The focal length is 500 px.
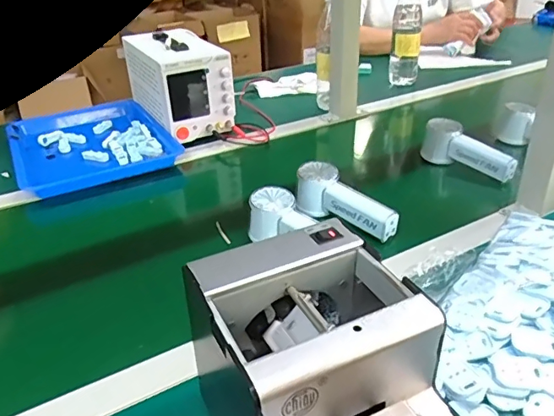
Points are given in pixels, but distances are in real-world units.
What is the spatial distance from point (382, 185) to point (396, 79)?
0.892 feet

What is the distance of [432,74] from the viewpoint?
1.392 metres

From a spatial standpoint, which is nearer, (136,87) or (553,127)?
(553,127)

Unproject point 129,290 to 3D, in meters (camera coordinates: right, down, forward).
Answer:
(-0.301, 0.168, 1.024)

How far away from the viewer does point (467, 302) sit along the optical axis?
48.5 centimetres

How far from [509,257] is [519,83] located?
929mm

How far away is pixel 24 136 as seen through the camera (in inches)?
39.29

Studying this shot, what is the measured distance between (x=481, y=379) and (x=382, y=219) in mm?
245

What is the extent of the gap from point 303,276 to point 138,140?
0.670m

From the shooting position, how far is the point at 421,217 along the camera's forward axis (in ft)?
4.427

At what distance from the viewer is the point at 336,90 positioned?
1.031m

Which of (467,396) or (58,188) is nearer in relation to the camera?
(467,396)

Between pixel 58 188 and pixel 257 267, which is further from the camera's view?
pixel 58 188

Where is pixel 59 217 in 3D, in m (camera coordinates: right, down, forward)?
(-0.387, 0.017, 0.894)

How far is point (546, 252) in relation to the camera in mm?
518

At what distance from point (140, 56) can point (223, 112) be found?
0.200 meters

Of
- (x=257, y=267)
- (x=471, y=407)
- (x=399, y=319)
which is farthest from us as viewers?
(x=471, y=407)

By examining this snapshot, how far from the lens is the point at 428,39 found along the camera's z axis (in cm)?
154.2

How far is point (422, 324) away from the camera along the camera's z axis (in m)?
0.296

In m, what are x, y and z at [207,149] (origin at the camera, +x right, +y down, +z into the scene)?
(-0.130, -0.109, 0.936)

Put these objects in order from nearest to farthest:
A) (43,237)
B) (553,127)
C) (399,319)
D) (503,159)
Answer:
(399,319)
(553,127)
(503,159)
(43,237)

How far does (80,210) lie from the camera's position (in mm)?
893

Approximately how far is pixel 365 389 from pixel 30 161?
31.73 inches
